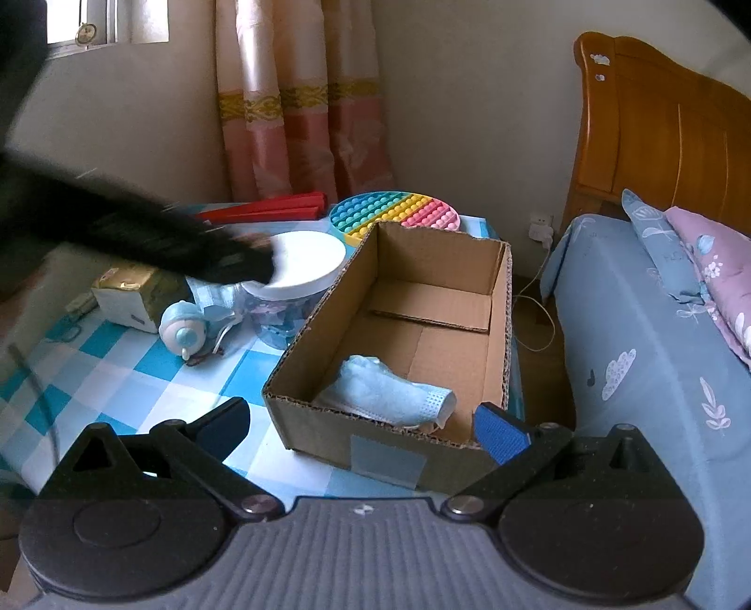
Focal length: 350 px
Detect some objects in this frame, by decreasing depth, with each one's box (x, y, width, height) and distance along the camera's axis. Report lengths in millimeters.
- pink curtain: [216, 0, 177, 204], 588 mm
- red folded object: [197, 192, 130, 32], 509 mm
- rainbow pop-it toy: [329, 191, 131, 56], 494 mm
- cardboard box: [262, 222, 250, 272], 332 mm
- blue face mask: [186, 277, 56, 60], 293 mm
- cardboard box: [92, 261, 100, 73], 288 mm
- clear plastic jar: [242, 231, 104, 119], 280 mm
- small blue white toy: [159, 301, 48, 60], 269 mm
- blue face mask: [313, 355, 143, 74], 215 mm

